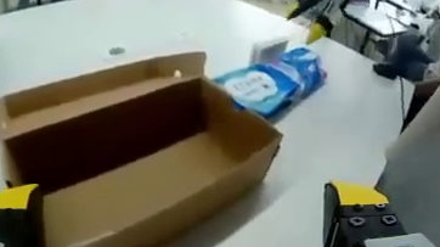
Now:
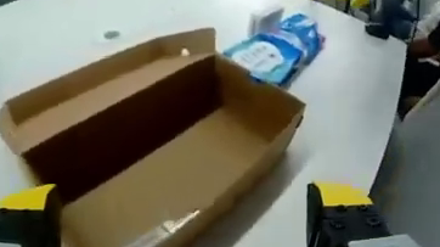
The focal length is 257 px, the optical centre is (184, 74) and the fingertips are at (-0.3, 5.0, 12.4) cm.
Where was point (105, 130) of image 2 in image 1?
[84, 134]
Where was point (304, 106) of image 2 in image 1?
[281, 136]
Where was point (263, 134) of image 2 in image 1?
[236, 158]
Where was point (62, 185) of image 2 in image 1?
[42, 181]
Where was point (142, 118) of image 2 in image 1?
[122, 128]
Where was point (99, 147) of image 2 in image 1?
[78, 149]
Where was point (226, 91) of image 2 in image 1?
[210, 115]
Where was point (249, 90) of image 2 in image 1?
[230, 115]
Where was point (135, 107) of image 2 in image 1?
[115, 117]
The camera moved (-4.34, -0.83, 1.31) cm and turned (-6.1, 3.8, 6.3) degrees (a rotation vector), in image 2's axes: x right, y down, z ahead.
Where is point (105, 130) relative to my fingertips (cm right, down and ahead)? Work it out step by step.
Same point in image 1: (84, 134)
Lens distortion: too large to triangulate
Depth ≈ 28.2 cm
Right of the camera ≈ -9.2 cm
Down from the camera ≈ 6.5 cm
Offset = (right, down, depth) − fingertips = (-9.2, 6.5, 28.2) − (-0.3, 5.0, 12.4) = (-8.9, 1.5, 15.8) cm
If I closed now, would that point be between the fingertips? no
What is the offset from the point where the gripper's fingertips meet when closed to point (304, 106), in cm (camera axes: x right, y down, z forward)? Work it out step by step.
Same point in image 1: (281, 136)
Lens distortion: too large to triangulate
Depth ≈ 28.1 cm
Right of the camera ≈ 14.3 cm
Down from the camera ≈ 3.8 cm
Offset = (right, down, depth) − fingertips = (14.3, 3.8, 28.1) − (-0.3, 5.0, 12.4) = (14.6, -1.2, 15.7) cm
If I closed now, would that point be between the fingertips? no
